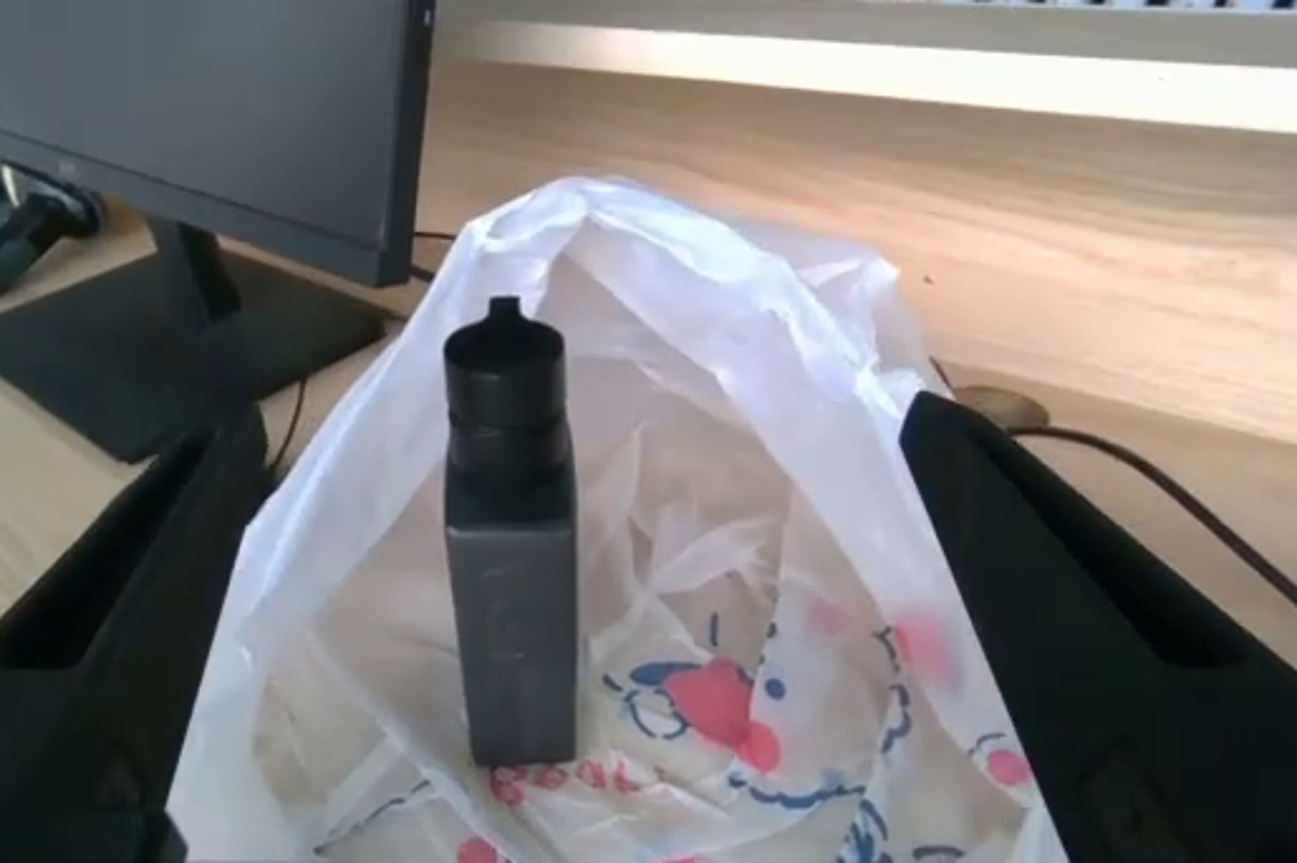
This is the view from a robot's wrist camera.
> Compared with 3 inches, is the dark pump bottle narrower?
yes
> Going by the photo, to move the dark pump bottle to where the open translucent shopping bag near (x=738, y=379) is, would you go right or left?
right
> If the robot picked up the dark pump bottle, which way would it have to carry it in the image to reach the open translucent shopping bag near (x=738, y=379), down or up?
up
